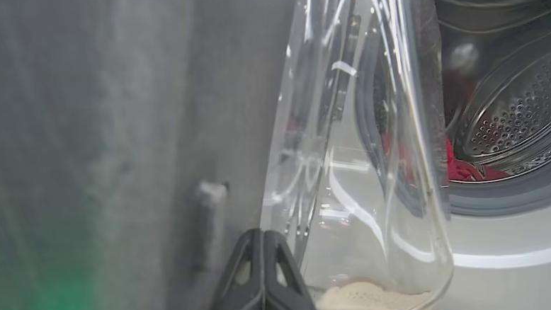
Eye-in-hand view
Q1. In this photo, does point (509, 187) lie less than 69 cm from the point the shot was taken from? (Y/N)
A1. Y

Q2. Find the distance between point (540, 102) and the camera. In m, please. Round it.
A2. Roughly 0.44 m.

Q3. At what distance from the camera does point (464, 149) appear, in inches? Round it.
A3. Around 20 in.

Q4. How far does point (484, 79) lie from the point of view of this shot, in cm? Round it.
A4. I'd estimate 47 cm.

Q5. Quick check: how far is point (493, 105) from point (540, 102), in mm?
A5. Just about 52 mm.

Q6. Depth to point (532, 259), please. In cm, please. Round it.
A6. Maybe 45 cm.

